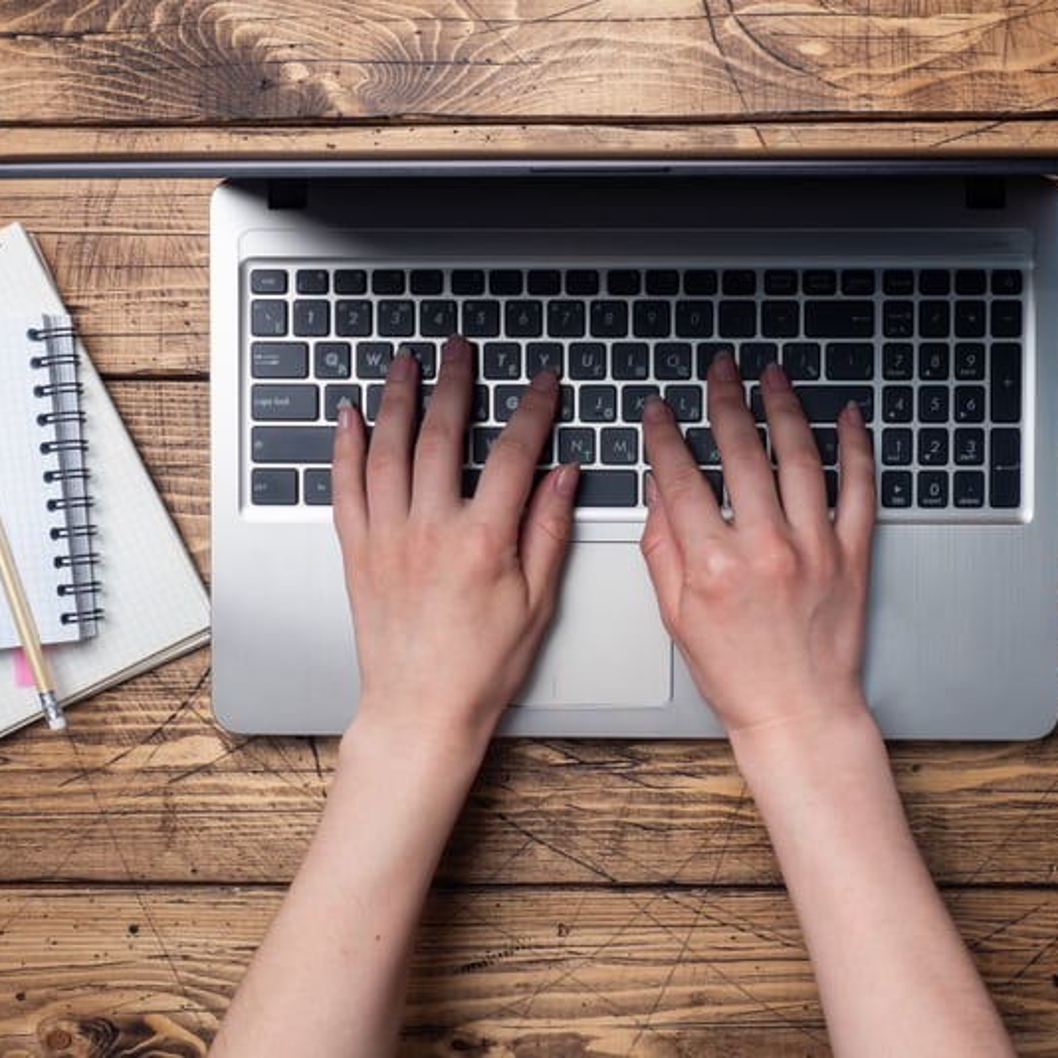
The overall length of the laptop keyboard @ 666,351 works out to 13 in.
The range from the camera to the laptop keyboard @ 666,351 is 24 in.
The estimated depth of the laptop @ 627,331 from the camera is 24 in.
